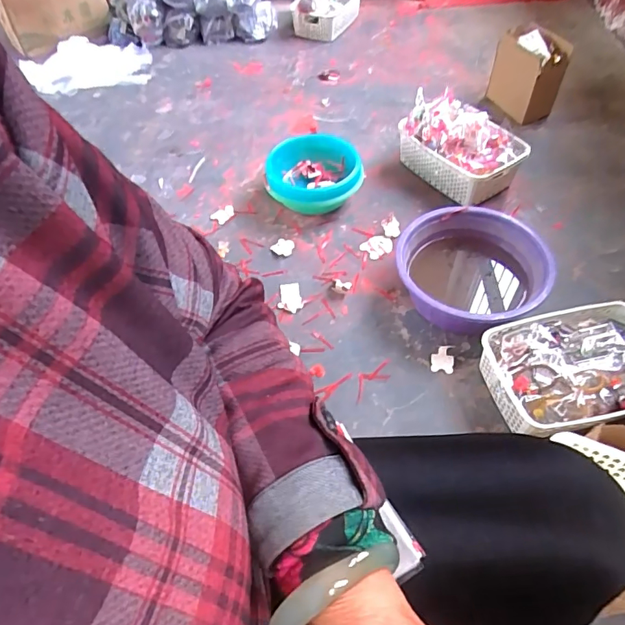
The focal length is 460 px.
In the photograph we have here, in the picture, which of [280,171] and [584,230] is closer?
[584,230]

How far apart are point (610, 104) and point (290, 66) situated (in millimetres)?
1024

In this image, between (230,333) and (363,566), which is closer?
(363,566)

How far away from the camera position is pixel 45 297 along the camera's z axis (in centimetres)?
15.7

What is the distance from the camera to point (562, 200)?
3.682ft

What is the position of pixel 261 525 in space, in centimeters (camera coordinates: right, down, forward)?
(-2.6, 10.8, 23.3)

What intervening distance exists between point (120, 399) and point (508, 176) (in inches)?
43.68

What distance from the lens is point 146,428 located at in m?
0.19

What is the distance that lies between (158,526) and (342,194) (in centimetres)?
97.7

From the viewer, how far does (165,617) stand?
171 millimetres

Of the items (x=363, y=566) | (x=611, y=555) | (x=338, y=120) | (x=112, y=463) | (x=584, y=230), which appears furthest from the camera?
(x=338, y=120)

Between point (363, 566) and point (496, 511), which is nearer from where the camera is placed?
point (363, 566)

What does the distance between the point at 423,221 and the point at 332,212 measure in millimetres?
268

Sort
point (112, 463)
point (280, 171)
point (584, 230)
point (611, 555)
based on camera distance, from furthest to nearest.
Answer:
point (280, 171), point (584, 230), point (611, 555), point (112, 463)

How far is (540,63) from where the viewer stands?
1.18 meters

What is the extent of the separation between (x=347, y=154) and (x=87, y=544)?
1.14 metres

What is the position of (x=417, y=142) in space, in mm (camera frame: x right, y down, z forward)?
(261, -422, 1143)

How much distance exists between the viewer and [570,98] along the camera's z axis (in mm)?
1366

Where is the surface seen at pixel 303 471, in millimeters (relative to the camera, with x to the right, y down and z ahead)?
(-5, 82, 238)

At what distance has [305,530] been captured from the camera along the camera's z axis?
22.3 cm

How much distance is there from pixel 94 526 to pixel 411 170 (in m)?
1.19

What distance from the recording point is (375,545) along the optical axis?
222 mm

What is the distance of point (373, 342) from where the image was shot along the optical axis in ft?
3.04
